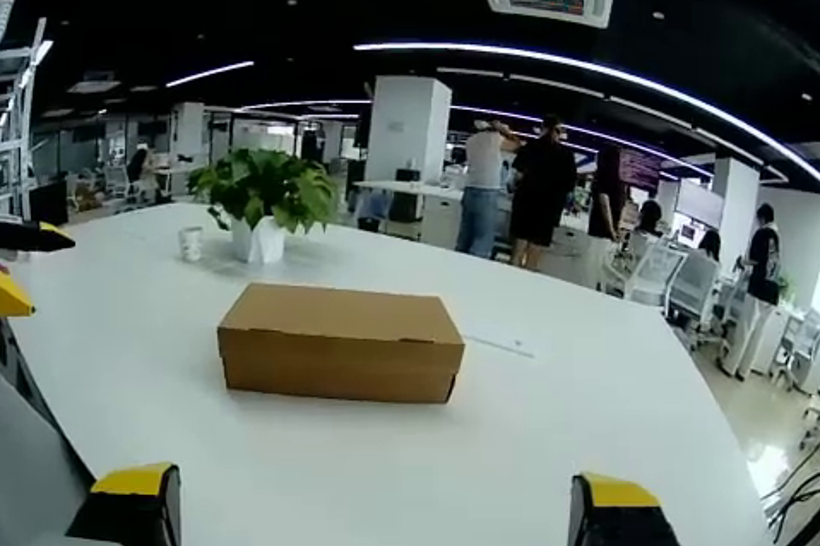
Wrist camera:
- Suppose a sound pulse were emitted from the camera. Which would it hit sooner, the small white cup at (194,233) or the thin white strip at (380,45)?
- The small white cup.
- With y measured upward from the image's bottom edge, is the y of the thin white strip at (380,45) greater than the y of the small white cup at (194,233)?
- Yes.
- True or false: from the camera, it is false that the small white cup at (194,233) is left of the thin white strip at (380,45)?
- False.
- If the thin white strip at (380,45) is dragged toward the small white cup at (194,233), which side of the thin white strip at (380,45) leads, right or left?
- Left.
